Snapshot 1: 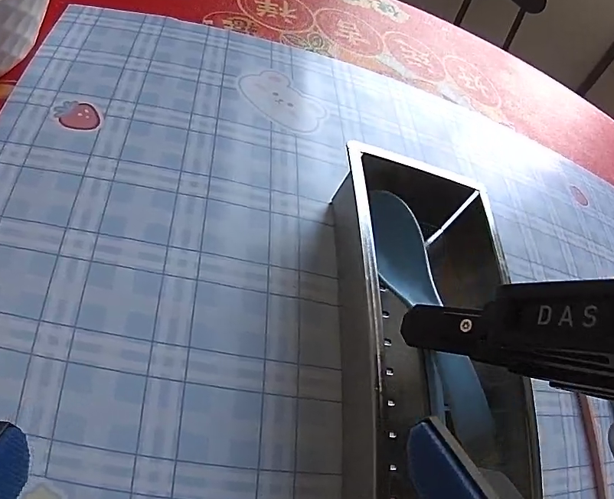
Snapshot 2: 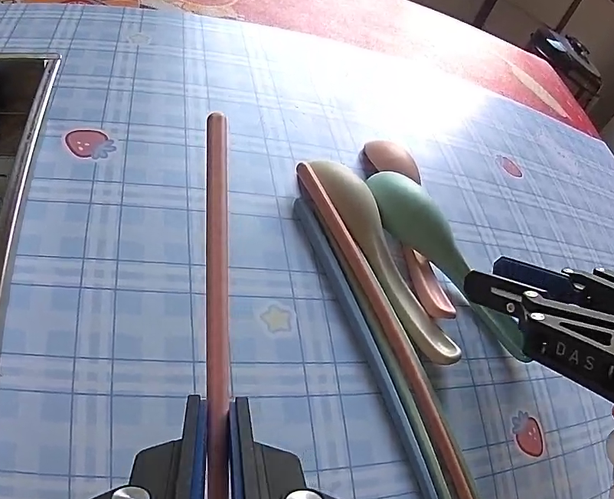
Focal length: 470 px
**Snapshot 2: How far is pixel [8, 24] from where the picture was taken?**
Approximately 29.0 centimetres

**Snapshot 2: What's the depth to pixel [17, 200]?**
Approximately 16.2 centimetres

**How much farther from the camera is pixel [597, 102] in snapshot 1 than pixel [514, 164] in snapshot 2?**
105.0 centimetres

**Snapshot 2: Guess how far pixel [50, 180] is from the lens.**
Approximately 22.0 centimetres

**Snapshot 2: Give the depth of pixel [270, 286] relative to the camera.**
Approximately 23.2 centimetres

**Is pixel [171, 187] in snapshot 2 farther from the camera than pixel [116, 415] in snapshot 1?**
Yes

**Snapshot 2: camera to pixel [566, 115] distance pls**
Approximately 58.4 centimetres

